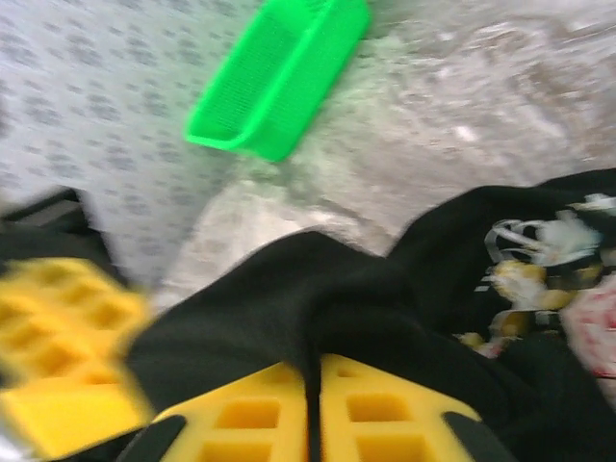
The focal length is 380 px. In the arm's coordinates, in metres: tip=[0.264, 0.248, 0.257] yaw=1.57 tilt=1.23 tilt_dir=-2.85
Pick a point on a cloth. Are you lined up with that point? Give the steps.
Cloth: at (243, 327)
Spot straight below the gripper: (313, 373)
Error right in the picture ≈ -0.003 m
Error up in the picture ≈ 0.007 m
Picture right, in the arm's axes = (cos(yaw), sin(yaw)) = (cos(1.57), sin(1.57)) = (0.001, 1.000)
Picture up, in the arm's axes = (-sin(yaw), cos(yaw)) = (-1.000, 0.001)
Move = error right * picture right + error up * picture up = -0.003 * (0.001, 1.000) + 0.007 * (-1.000, 0.001) = (-0.007, -0.003) m
Target = tip + move = (0.264, 0.248) + (-0.007, -0.003) = (0.257, 0.245) m
Length of the move = sqrt((-0.007)^2 + (-0.003)^2) = 0.008 m
Lined up (within 0.02 m)? 0.008 < 0.02, so yes
